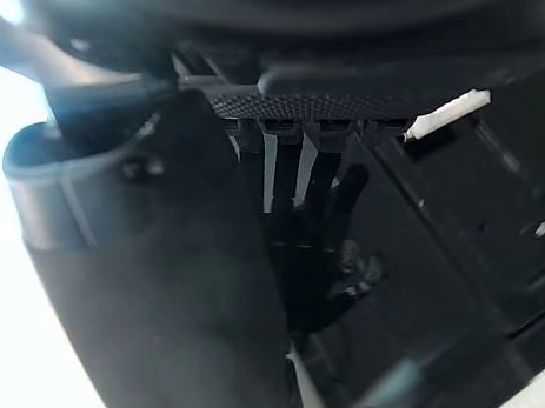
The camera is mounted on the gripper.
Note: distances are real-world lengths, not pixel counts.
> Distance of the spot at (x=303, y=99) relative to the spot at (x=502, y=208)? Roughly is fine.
Just about 186 millimetres.
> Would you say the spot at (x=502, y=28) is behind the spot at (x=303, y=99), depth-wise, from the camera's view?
nope
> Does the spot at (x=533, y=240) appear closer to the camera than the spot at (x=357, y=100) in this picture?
nope
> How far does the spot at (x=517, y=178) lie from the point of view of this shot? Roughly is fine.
It's 204 millimetres away.
